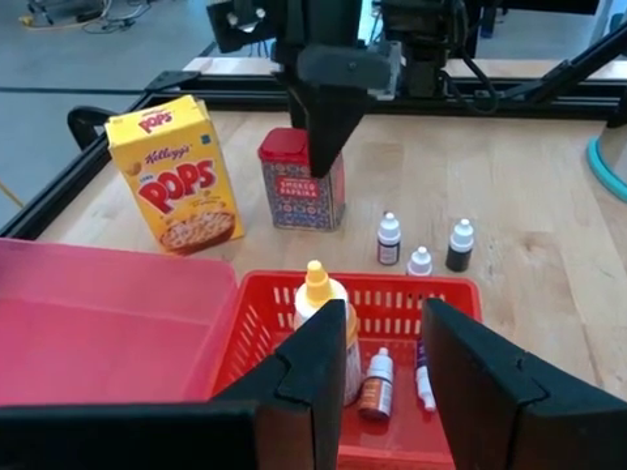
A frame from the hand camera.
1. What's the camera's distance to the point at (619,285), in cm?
31.0 cm
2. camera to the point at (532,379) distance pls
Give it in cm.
6.3 cm
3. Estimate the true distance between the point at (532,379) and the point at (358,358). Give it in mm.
195 mm
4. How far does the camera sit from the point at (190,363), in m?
0.306 m
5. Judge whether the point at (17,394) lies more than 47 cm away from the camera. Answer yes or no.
No
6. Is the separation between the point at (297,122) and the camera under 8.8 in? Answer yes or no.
No
